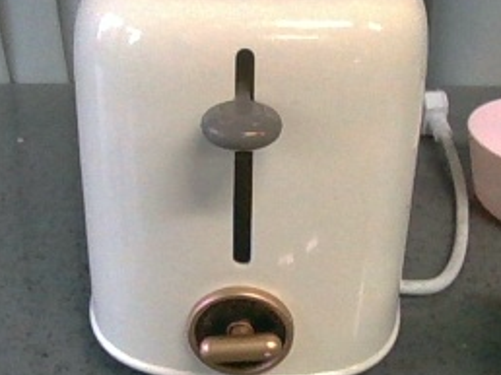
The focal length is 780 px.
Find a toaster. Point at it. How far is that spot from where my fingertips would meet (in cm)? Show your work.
Where the fingertips would meet: pixel (277, 374), depth ≈ 10.2 cm
Toaster: pixel (251, 94), depth ≈ 24.6 cm
Forward = object depth − fingertip depth = 24.6 − 10.2 = 14.4 cm
Right of the fingertips ≈ 0.4 cm
Down from the fingertips ≈ -5.8 cm
Total distance = √(forward² + right² + down²) = √(14.4² + 0.4² + (-5.8)²) = 15.5 cm
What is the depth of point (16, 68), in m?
0.638
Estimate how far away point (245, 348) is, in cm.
27.7
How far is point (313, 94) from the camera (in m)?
0.249
